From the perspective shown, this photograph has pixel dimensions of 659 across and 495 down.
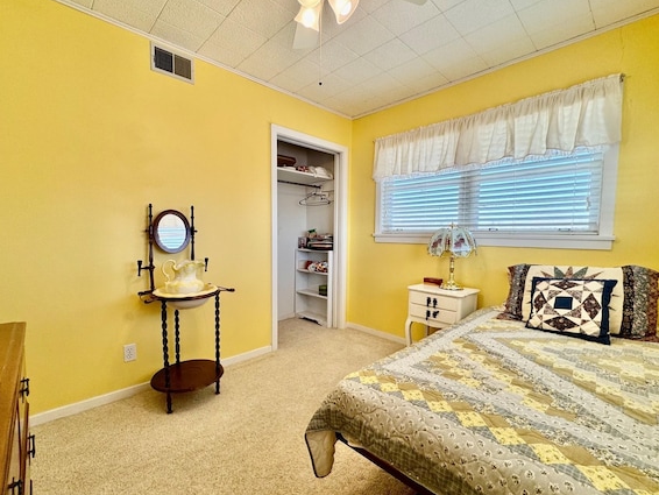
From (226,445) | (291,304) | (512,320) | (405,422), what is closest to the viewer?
(405,422)

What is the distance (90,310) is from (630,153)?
144 inches

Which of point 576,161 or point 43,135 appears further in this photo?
point 576,161

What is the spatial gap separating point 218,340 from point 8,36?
2.22m

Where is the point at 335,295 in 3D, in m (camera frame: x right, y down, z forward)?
(0.07, 0.61, 3.76)

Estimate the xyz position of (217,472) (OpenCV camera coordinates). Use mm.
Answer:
(-573, 1137, 1460)

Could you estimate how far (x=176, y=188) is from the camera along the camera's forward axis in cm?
227

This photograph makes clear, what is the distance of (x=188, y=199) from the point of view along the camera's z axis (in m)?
2.33

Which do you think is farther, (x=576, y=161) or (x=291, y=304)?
(x=291, y=304)

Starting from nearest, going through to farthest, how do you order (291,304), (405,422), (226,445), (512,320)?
1. (405,422)
2. (226,445)
3. (512,320)
4. (291,304)

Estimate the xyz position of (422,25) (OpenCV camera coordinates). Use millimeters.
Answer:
(595, -1448, 2016)

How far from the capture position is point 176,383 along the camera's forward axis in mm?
1980

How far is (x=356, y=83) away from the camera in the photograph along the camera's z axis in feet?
9.19

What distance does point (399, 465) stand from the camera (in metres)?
0.95

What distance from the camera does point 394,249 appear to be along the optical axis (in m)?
3.31

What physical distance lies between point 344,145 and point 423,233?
1.42 m

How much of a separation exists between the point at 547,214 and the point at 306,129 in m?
2.29

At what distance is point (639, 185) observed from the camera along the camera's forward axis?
78.7 inches

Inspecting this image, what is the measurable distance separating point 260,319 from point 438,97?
273 cm

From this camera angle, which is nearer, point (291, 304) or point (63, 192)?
point (63, 192)

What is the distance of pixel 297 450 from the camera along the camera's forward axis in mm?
1636

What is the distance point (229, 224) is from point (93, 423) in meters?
1.65

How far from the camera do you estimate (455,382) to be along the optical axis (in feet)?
3.84
